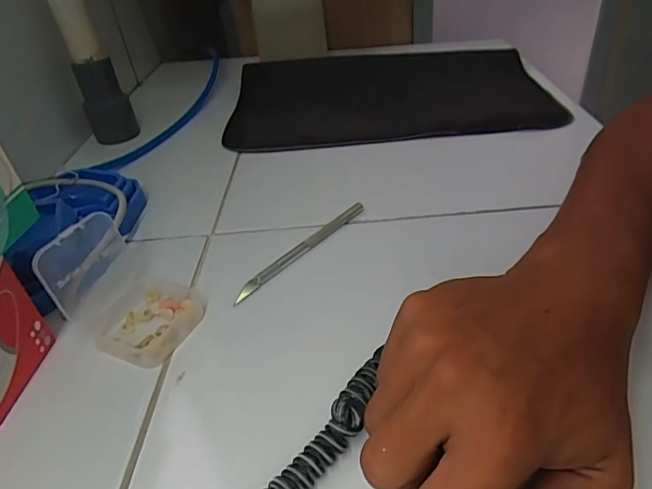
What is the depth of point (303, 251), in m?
0.36
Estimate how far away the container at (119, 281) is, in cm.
29.8
